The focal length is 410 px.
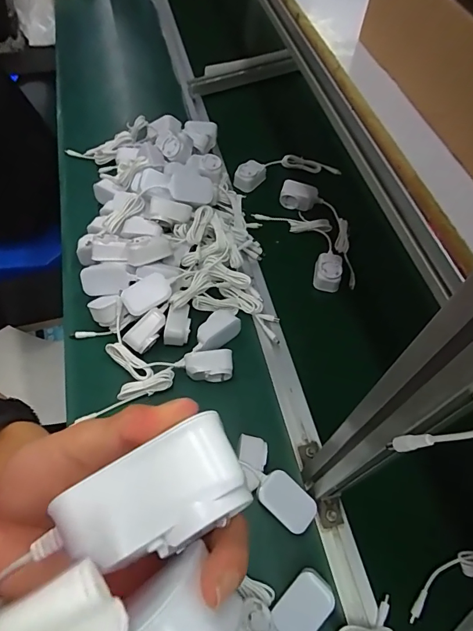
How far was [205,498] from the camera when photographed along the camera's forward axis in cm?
14.5

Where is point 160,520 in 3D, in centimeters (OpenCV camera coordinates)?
(-2.6, 7.1, 14.2)

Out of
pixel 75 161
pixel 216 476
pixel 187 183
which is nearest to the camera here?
pixel 216 476

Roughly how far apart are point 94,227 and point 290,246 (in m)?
0.352

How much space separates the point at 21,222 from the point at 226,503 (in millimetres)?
1299

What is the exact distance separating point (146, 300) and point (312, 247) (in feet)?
1.093

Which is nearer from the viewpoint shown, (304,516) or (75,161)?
(304,516)

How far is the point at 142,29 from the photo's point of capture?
3.808 feet

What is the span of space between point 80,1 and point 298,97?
0.807 meters

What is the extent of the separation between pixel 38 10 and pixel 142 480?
150.1 centimetres

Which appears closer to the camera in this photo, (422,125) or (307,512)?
(422,125)

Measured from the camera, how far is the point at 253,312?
26.13 inches

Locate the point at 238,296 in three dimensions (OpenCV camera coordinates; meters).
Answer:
(0.003, -0.032, 0.667)

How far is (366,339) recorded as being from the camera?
0.712m

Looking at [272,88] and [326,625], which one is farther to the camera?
[272,88]

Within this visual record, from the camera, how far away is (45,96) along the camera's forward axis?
1112mm

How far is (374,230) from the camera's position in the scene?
2.696 feet

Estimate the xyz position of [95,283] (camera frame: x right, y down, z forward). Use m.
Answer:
(-0.218, -0.050, 0.634)

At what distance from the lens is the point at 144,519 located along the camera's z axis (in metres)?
0.143

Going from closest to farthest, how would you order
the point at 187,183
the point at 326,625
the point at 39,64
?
the point at 326,625
the point at 187,183
the point at 39,64

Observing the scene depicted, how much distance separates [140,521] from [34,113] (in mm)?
1230

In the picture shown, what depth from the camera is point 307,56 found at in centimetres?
39.3

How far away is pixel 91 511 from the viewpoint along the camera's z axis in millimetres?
143
